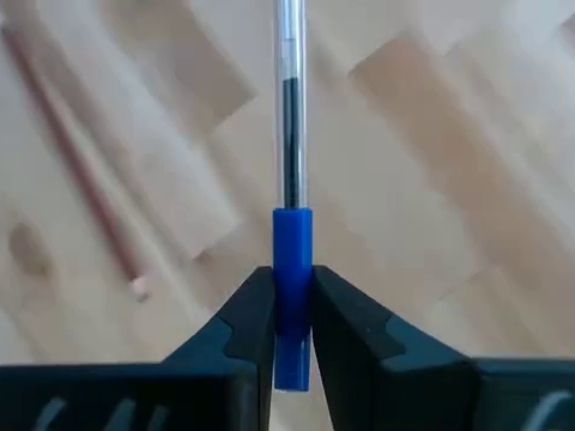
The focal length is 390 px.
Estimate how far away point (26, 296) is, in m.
0.21
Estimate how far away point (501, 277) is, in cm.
18.6
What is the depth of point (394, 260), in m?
0.19
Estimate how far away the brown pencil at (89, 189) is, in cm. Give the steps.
Real span ≈ 17.4 cm
Opposite edges: (3, 26), (147, 297)
Span in the image = √((147 - 3)² + (297 - 26)²) = 307 px
Depth = focal length × real span / span in the image = 390 × 17.4 / 307 = 22.1 cm
